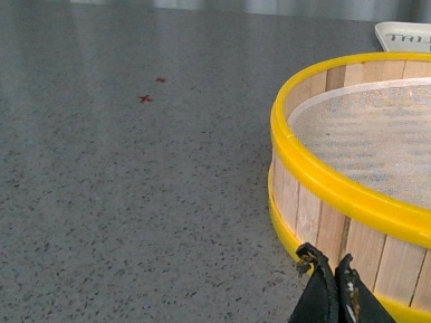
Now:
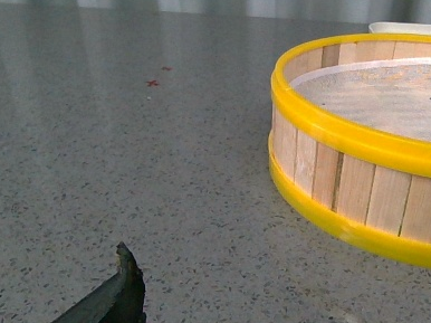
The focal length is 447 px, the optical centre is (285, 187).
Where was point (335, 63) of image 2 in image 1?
[340, 85]
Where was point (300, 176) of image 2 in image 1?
[303, 230]
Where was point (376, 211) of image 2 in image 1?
[386, 280]
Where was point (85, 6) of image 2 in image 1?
[77, 1]
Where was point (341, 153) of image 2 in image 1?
[348, 217]
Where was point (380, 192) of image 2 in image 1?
[390, 262]
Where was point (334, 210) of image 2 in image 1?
hidden
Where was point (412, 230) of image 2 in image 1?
[425, 302]
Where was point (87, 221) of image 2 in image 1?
[71, 280]
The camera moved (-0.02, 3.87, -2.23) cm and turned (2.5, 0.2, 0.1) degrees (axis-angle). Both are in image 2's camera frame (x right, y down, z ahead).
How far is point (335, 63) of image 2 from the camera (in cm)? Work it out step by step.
In image 1: (340, 85)
Lens distortion: small
Corrected for the turn = (340, 85) rotated by (-2.5, -0.2, -0.1) degrees = (338, 105)
Disparity in y = 105 - 63 = 42 px
Pixels from centre = 105 - 187 = -82 px
Depth = (focal length * move down - pixels from centre * move ahead) / disparity = (447 * 3.87 - (-82) * (-2.23)) / 42 = (1729.89 - 182.86) / 42 = 1547.03 / 42 = 36.8 cm
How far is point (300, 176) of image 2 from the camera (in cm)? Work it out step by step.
In image 1: (303, 230)
Lens distortion: small
Corrected for the turn = (303, 230) rotated by (-2.5, -0.2, -0.1) degrees = (302, 250)
Disparity in y = 250 - 176 = 74 px
Pixels from centre = 250 - 187 = 63 px
Depth = (focal length * move down - pixels from centre * move ahead) / disparity = (447 * 3.87 - 63 * (-2.23)) / 74 = (1729.89 - (-140.49)) / 74 = 1870.38 / 74 = 25.3 cm
